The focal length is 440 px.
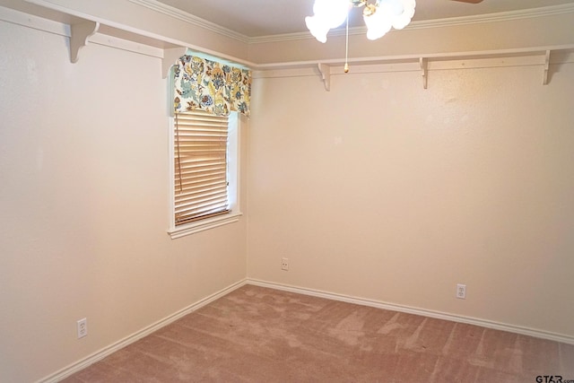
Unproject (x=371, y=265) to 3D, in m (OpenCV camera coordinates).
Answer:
(0.75, 0.65, 3.91)

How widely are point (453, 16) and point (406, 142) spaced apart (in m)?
1.00

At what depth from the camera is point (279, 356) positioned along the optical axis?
2992 mm

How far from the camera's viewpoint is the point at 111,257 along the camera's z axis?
2951 millimetres

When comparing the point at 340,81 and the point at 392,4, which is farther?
the point at 340,81

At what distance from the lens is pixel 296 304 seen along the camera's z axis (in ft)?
12.9

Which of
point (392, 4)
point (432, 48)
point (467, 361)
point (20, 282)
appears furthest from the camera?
point (432, 48)

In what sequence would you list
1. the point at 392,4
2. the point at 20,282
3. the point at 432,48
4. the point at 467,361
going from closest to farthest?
1. the point at 392,4
2. the point at 20,282
3. the point at 467,361
4. the point at 432,48

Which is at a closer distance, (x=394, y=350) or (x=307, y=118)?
(x=394, y=350)

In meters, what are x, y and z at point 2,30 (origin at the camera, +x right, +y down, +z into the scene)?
(-1.44, -0.82, 2.25)

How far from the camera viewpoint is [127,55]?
9.66 feet

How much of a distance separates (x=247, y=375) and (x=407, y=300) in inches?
65.2

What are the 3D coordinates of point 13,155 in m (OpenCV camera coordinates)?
(-1.45, -0.19, 2.34)

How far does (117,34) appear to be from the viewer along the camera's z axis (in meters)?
2.76

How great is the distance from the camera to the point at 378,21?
1782mm

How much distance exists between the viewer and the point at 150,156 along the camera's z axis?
3.20 metres

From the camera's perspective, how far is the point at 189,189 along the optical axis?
3.74 meters

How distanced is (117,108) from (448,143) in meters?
2.48

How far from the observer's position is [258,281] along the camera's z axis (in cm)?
443

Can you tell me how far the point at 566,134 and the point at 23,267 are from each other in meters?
3.61

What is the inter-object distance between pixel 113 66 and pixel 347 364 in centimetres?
246

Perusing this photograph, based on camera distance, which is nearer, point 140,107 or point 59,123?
point 59,123

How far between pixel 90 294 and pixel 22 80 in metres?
1.34
